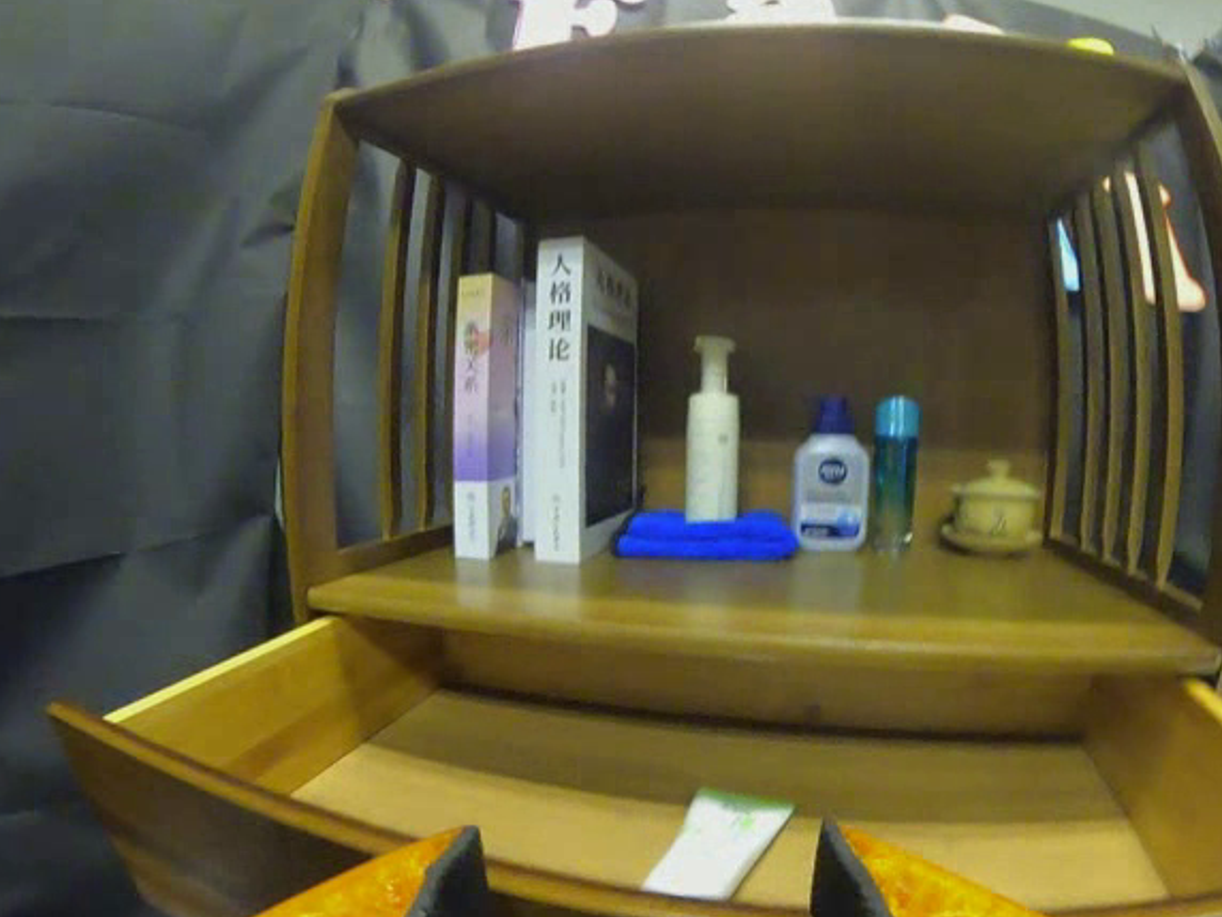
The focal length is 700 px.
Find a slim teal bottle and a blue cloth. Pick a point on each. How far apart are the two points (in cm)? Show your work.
Slim teal bottle: at (891, 484), depth ≈ 54.9 cm
Blue cloth: at (748, 537), depth ≈ 51.8 cm
Gap across the image ≈ 13.3 cm
Depth gap = 54.9 − 51.8 = 3.1 cm
Distance = √(gap across the image² + depth gap²) = √(13.3² + 3.1²) = 13.7 cm
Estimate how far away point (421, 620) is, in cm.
37.3
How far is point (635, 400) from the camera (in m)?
0.619
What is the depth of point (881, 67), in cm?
30.5
